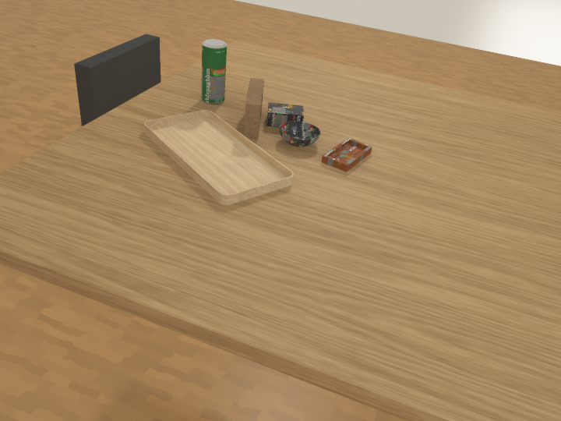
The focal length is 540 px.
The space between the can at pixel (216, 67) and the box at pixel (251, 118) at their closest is 6.2cm.
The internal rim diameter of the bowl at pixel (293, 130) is 8.1cm.
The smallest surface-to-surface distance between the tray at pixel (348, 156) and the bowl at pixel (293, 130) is 3.8cm.
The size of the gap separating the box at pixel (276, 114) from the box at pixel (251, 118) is 1.4cm.
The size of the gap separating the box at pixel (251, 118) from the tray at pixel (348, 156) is 14.5cm.
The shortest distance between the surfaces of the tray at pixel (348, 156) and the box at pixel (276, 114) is 10.4cm.
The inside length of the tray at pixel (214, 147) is 30.5cm.
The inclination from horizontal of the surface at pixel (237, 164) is 0°.
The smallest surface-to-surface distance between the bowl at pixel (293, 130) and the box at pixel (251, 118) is 4.1cm.
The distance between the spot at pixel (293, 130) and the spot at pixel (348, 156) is 13.9cm.
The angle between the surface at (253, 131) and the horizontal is 90°.
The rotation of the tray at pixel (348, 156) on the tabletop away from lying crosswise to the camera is 56°.
